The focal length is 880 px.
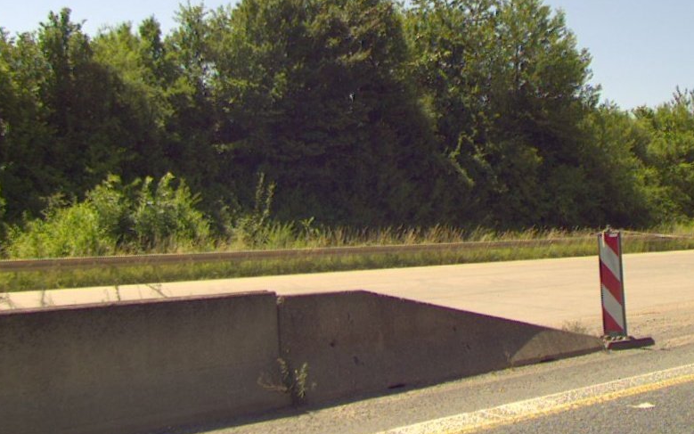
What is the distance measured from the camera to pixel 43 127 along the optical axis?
31.1 metres

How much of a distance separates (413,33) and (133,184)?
2206 centimetres

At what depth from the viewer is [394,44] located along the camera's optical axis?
40.8 meters

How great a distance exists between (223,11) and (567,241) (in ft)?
58.2

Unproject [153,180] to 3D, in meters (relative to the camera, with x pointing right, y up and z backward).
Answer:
(-7.17, 1.32, -32.78)

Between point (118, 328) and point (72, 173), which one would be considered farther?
point (72, 173)

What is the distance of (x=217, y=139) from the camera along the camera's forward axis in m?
36.8

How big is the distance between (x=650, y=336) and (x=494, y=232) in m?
31.6

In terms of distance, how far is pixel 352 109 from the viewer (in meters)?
37.9

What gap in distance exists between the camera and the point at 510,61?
158ft

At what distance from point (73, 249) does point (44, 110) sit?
24.9 ft

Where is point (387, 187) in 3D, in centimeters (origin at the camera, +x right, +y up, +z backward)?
(187, 130, -4040)

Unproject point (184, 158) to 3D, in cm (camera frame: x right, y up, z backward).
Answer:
(-644, 225, -3522)

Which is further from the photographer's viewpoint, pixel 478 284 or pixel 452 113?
pixel 452 113

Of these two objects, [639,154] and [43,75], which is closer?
[43,75]

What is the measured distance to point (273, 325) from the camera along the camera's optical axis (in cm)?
654

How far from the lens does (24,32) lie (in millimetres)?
32603

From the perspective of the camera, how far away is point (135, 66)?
34.3 metres

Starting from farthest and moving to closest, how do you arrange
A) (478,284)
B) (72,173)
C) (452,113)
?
(452,113) → (72,173) → (478,284)

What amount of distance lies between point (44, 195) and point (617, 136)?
29.6m

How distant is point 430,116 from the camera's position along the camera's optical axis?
4210 centimetres

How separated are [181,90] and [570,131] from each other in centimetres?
2418

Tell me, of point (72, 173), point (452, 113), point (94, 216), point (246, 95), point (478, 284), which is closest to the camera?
point (478, 284)
